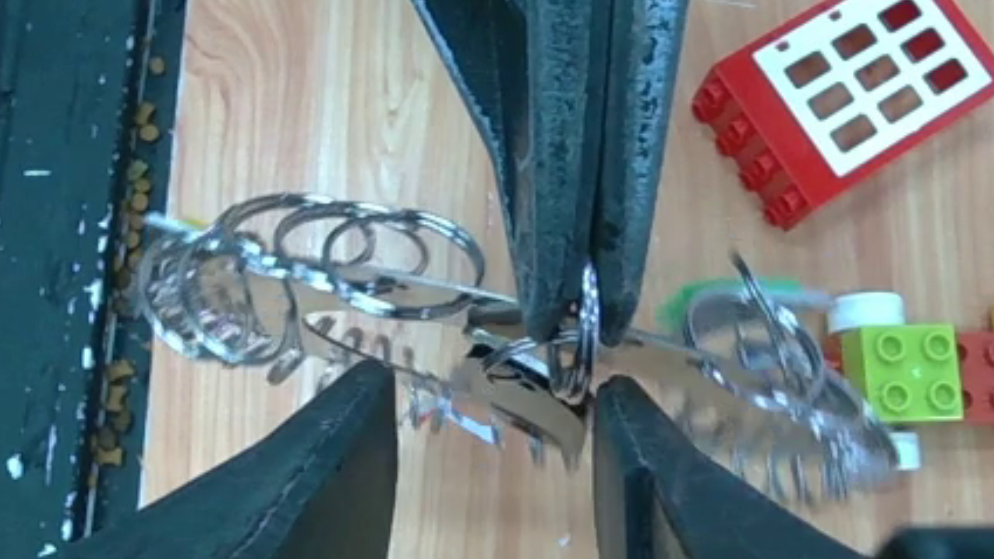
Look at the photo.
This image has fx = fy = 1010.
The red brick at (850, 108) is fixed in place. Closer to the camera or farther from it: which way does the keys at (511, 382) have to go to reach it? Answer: Farther.
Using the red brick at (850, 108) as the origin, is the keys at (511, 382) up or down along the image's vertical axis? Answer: Down.
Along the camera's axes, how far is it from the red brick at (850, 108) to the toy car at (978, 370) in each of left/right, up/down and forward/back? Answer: Right: 0.041 meters, down: 0.093 meters, back: 0.013 meters.
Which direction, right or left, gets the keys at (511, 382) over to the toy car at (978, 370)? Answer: Right.
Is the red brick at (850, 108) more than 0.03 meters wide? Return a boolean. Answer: True
